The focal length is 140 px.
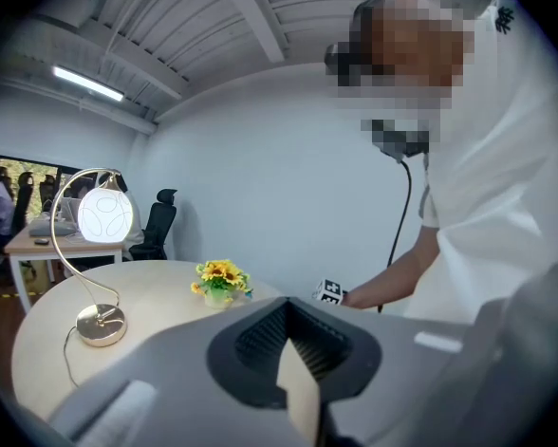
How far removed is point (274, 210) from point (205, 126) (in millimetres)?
1448

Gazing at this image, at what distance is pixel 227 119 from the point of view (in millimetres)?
1329

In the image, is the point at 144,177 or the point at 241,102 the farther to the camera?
the point at 144,177

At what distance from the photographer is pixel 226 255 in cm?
124.5

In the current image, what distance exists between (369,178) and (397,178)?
18.8cm

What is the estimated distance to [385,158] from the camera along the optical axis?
792 millimetres

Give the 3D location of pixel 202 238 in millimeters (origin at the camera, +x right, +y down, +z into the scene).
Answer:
(-788, 155, 1361)

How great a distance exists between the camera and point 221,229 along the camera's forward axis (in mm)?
1272

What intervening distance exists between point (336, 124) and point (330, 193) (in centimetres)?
54.2

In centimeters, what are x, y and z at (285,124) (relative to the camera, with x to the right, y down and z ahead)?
(5.6, -84.1, 108.1)

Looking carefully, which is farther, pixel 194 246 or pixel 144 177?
pixel 144 177

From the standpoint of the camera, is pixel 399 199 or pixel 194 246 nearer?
pixel 399 199

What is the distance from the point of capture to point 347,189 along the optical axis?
0.897m

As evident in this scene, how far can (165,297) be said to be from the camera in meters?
0.414

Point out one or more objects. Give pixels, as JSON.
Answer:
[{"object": "lit globe", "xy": [105, 215]}]

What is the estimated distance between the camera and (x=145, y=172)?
202.1 centimetres

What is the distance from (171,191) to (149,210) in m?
1.053

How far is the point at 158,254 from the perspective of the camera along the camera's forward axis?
3.797 ft
